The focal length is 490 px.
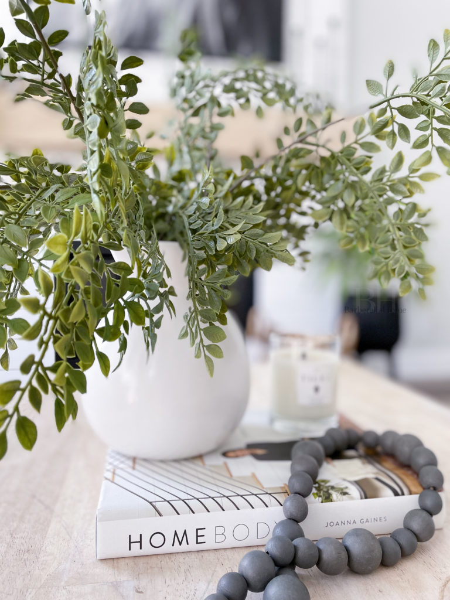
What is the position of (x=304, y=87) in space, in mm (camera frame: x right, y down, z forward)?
(379, -1010, 2342)

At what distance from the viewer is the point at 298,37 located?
2.51 m

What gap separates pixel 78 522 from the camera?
1.67ft

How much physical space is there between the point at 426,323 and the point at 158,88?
198cm

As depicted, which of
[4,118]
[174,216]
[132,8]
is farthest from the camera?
[132,8]

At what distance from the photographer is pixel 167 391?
1.69 feet

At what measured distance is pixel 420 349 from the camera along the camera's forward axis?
2.92 metres

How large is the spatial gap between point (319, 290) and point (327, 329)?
0.86 feet

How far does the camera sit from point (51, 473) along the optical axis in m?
0.64

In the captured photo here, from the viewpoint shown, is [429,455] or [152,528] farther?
[429,455]

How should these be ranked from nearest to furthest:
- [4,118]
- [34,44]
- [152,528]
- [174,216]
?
[34,44] < [152,528] < [174,216] < [4,118]

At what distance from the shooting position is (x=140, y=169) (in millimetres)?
404

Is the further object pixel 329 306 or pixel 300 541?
pixel 329 306

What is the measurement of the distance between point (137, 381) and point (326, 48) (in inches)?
99.7

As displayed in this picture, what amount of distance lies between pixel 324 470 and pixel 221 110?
42 cm

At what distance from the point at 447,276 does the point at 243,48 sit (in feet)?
5.62

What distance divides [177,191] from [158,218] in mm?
44

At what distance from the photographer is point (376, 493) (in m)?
0.49

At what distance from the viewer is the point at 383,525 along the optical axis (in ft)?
1.57

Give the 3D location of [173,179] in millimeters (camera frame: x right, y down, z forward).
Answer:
(-59, -138, 564)

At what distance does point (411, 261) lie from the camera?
0.50 metres

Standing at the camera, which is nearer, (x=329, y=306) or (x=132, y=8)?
(x=132, y=8)

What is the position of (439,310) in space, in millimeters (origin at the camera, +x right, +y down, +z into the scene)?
(1267, 61, 2914)
